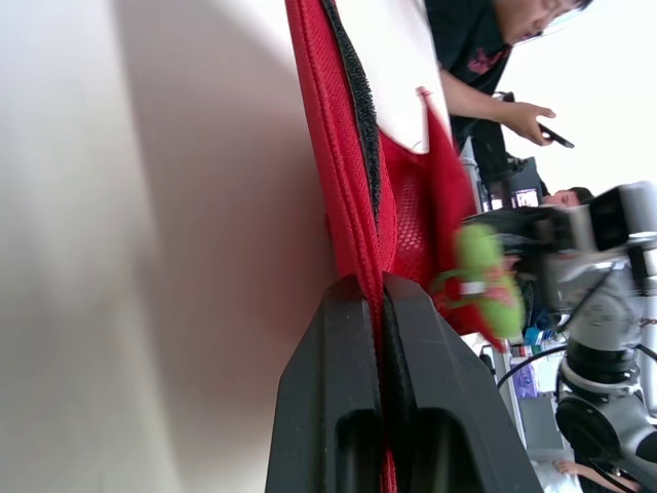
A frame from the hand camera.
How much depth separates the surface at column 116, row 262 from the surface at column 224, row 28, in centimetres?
The camera's distance to the surface at column 224, row 28 is greater than its distance to the surface at column 116, row 262 by 6.1 centimeters.
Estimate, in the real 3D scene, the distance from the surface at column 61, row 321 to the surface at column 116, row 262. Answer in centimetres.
The distance separating the surface at column 61, row 321 and the surface at column 116, row 262 is roughly 2.0 centimeters.
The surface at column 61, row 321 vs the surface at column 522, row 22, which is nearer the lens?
Of the surface at column 522, row 22 and the surface at column 61, row 321, the one nearer the lens is the surface at column 61, row 321.
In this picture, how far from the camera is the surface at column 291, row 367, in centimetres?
Relative to the camera, the surface at column 291, row 367 sits at a depth of 6.4 centimeters.
